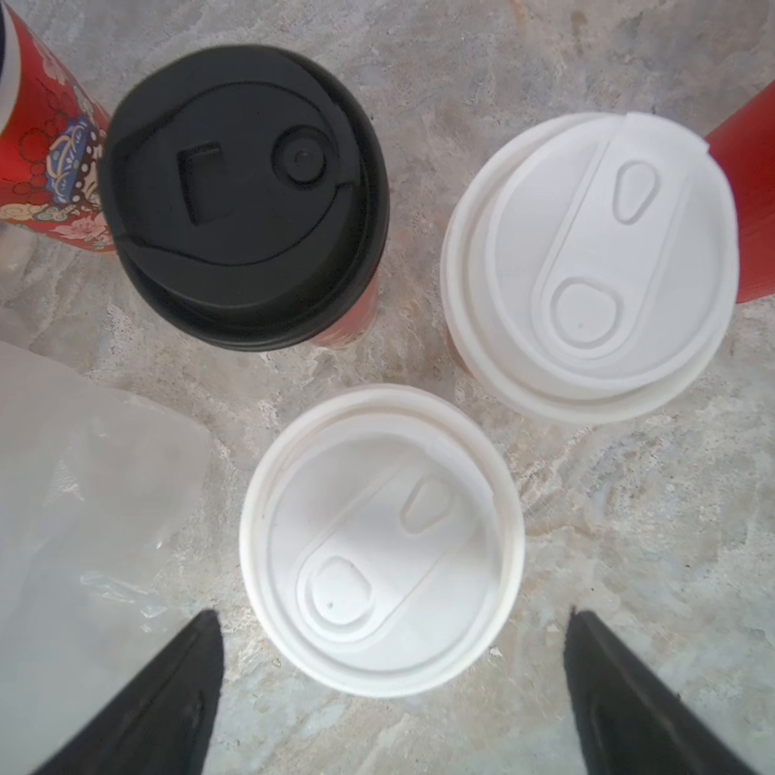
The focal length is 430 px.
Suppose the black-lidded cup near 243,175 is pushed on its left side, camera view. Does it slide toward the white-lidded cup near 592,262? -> yes
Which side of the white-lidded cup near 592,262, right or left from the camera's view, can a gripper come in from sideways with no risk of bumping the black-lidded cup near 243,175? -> right
